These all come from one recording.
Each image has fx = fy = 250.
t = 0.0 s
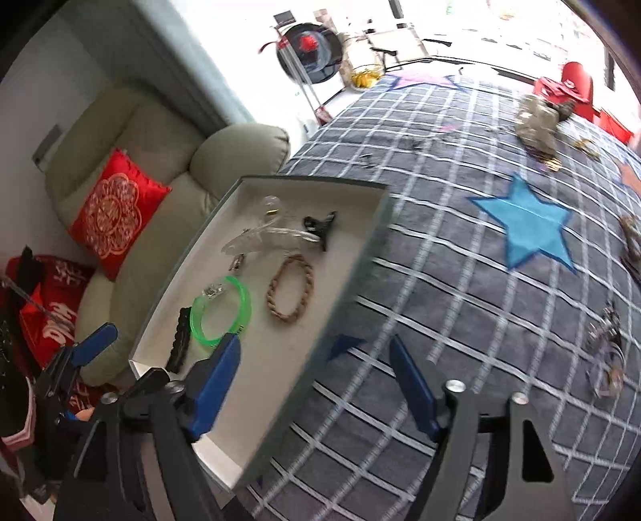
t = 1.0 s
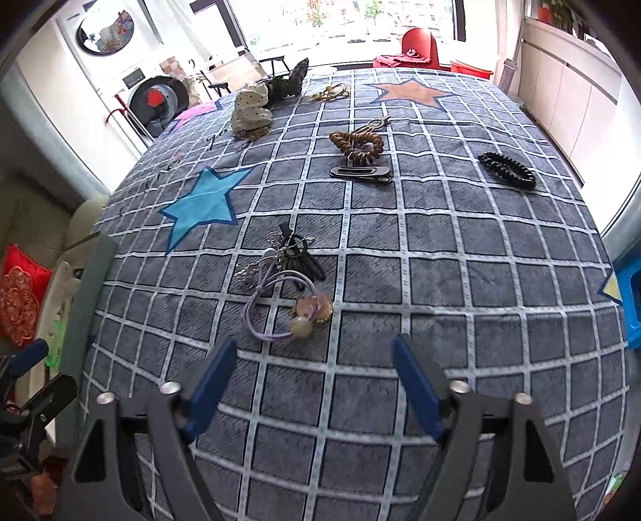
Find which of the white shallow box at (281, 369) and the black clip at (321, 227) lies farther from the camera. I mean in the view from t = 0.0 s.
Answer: the black clip
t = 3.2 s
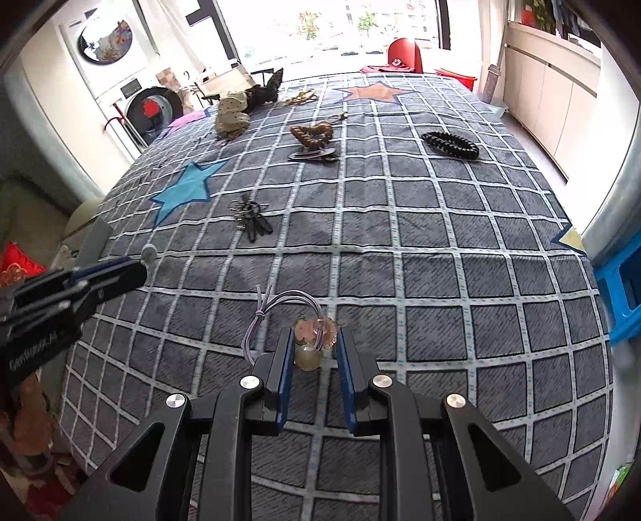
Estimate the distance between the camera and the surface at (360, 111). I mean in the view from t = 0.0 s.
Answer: 34.8 centimetres
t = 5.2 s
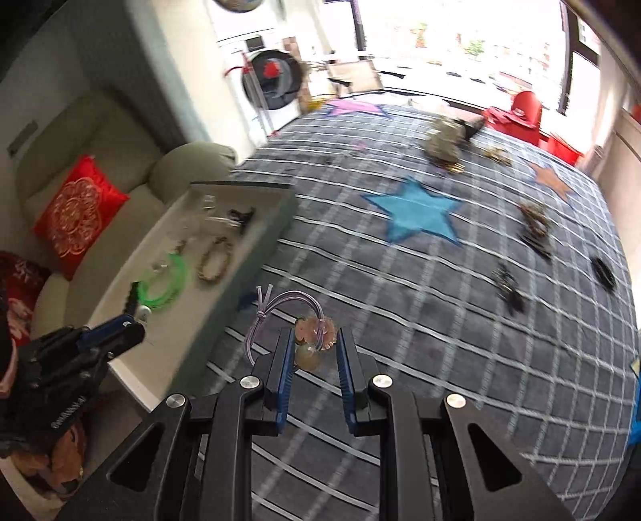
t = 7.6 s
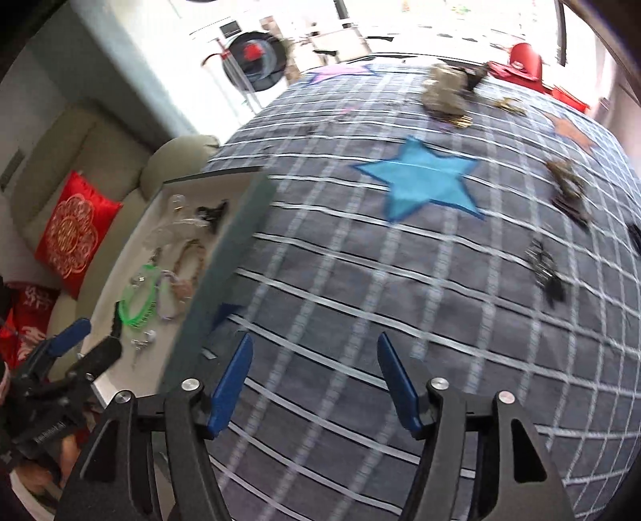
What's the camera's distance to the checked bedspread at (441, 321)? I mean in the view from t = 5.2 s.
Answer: 19.6 centimetres
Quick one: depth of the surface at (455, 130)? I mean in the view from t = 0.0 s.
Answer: 25.4 centimetres
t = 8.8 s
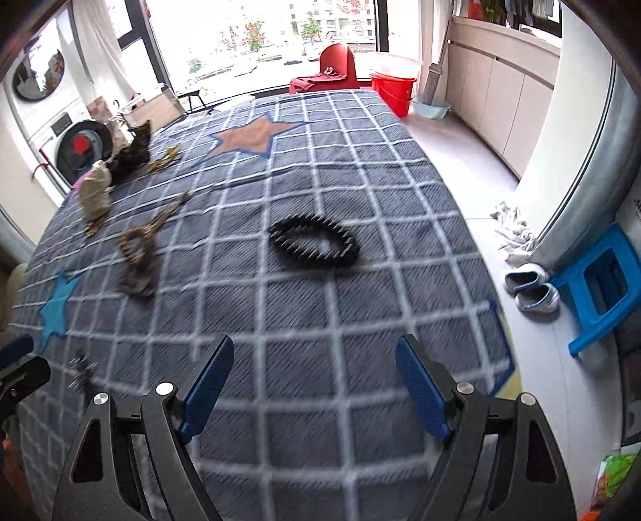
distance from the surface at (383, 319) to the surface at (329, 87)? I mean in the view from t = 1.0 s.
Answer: 37.0 centimetres
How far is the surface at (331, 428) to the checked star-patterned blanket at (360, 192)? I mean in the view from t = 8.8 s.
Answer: 16.8 centimetres
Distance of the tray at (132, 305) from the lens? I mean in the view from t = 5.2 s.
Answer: 26.3 centimetres
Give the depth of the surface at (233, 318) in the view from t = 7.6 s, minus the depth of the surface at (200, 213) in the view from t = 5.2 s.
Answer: -14.7 centimetres
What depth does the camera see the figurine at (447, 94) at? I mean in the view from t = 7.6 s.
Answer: 21.8 centimetres
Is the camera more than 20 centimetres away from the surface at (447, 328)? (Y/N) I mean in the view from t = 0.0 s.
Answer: N
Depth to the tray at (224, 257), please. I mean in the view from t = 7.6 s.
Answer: 19.7 centimetres
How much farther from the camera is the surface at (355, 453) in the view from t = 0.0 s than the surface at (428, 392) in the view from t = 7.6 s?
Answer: 7.5 centimetres
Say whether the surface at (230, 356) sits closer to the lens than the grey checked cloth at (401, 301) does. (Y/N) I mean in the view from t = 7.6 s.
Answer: Y
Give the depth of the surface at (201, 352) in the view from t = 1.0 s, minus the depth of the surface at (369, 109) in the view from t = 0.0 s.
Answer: -18.6 centimetres
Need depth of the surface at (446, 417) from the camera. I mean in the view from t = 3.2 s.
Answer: 6.0 centimetres
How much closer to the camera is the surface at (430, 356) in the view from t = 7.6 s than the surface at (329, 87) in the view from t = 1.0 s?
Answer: 17.6 centimetres
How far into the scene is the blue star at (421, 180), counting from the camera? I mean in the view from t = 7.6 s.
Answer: 20.1 centimetres
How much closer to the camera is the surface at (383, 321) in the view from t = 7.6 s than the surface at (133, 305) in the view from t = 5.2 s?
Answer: 10.3 centimetres
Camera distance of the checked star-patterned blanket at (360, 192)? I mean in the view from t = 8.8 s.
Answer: 19.0 centimetres
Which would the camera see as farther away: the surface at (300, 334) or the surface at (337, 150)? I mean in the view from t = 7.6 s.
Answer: the surface at (337, 150)
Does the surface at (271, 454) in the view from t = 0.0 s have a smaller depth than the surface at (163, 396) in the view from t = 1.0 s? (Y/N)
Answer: N
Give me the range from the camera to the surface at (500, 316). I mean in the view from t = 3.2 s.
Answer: 12.0 centimetres
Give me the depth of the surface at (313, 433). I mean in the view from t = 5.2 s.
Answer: 16.5 centimetres
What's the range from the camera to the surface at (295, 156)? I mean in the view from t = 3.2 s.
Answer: 24.7 centimetres
